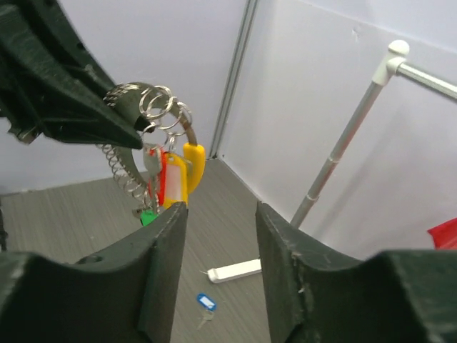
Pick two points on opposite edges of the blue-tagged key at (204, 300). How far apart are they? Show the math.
True size ≈ 4.8 cm
Endpoints: (199, 294), (214, 310)
Apparent size = √((214 − 199)² + (310 − 294)²) = 22 px
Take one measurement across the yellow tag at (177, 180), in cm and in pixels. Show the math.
True size ≈ 1.5 cm
Endpoints: (165, 180), (186, 181)
Apparent size = √((186 − 165)² + (181 − 180)²) = 21 px
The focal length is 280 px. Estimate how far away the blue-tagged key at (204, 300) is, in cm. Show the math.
Depth = focal length × true size / apparent size = 280 × 4.8 / 22 = 61.1 cm
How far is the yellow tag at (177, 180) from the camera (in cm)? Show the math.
Depth = focal length × true size / apparent size = 280 × 1.5 / 21 = 20.0 cm
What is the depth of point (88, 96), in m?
0.205
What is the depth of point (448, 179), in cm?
55.3
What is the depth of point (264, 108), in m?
0.911
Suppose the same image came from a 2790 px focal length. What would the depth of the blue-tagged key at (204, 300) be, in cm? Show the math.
Depth = focal length × true size / apparent size = 2790 × 4.8 / 22 = 608.7 cm
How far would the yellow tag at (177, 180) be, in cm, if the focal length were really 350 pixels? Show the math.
Depth = focal length × true size / apparent size = 350 × 1.5 / 21 = 25.0 cm
